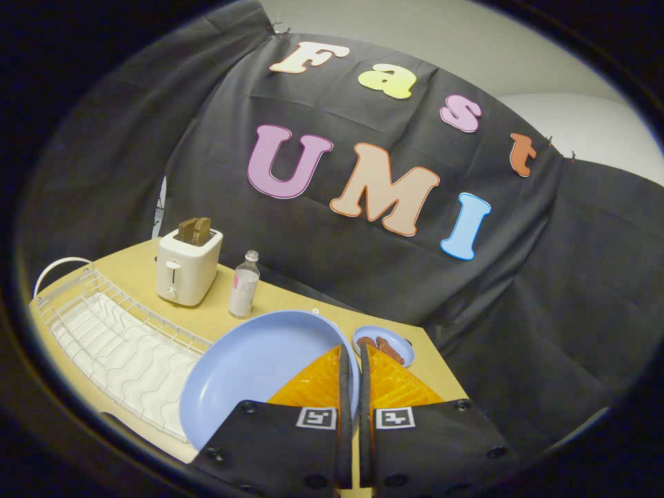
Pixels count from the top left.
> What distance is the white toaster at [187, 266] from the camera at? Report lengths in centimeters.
42.8
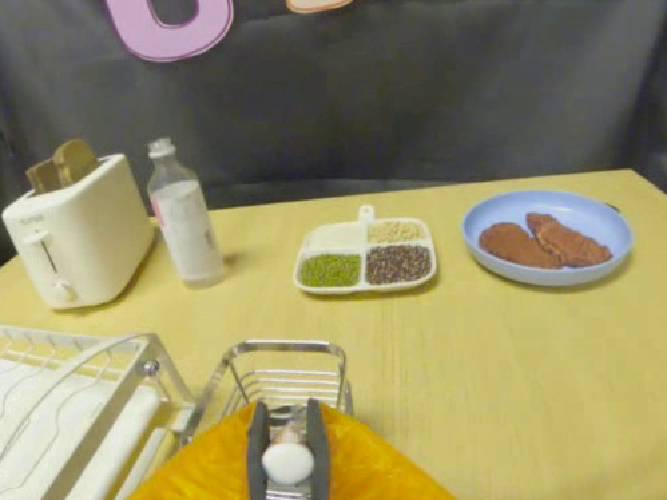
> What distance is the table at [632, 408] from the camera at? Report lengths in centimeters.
24.5
